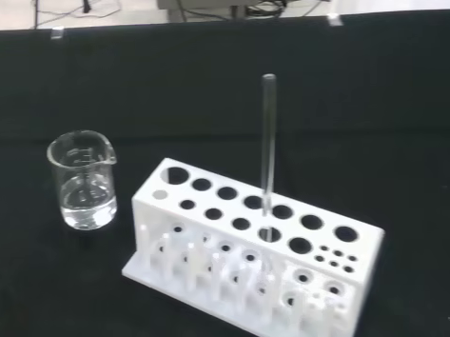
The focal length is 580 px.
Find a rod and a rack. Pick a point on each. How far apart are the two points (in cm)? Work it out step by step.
Rod: at (266, 152), depth: about 49.5 cm
Rack: at (252, 250), depth: about 54.1 cm
Difference in the image plane: about 9.3 cm
Depth difference = 54.1 - 49.5 = 4.6 cm
Total distance = sqrt(difference in the image plane^2 + depth difference^2) = sqrt(9.3^2 + 4.6^2) = 10.4 cm
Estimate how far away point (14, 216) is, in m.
0.696
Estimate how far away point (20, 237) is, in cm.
66.8
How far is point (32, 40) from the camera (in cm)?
104.1
